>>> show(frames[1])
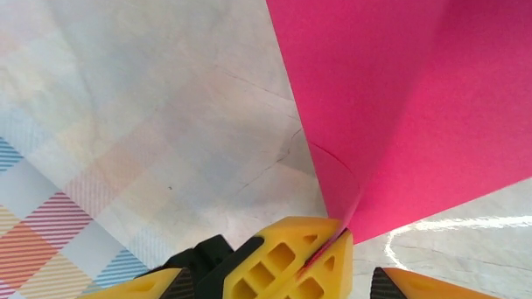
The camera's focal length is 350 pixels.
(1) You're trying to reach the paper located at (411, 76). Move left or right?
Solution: right
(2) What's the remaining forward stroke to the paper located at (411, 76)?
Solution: approximately 5.3 cm
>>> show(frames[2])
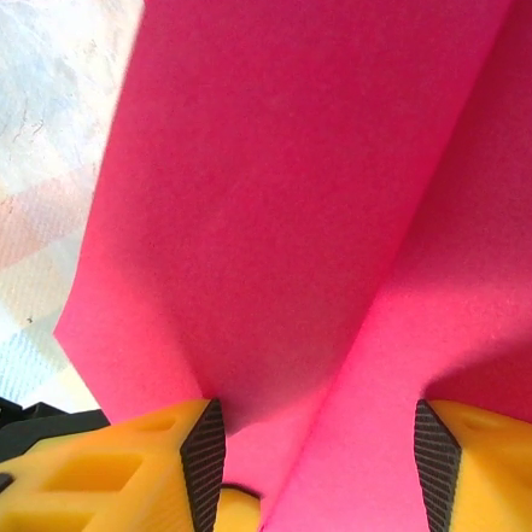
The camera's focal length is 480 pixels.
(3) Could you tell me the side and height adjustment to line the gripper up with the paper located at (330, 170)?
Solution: right by 0.1 cm, then up by 5.2 cm
